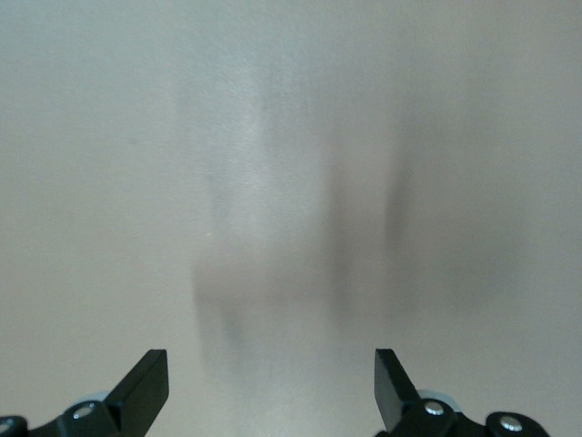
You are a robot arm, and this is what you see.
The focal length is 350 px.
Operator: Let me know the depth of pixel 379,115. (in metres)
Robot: 0.171 metres
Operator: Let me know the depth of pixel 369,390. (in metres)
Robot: 0.200 metres
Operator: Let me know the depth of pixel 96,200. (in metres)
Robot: 0.190 metres
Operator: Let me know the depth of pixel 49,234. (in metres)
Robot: 0.196 metres
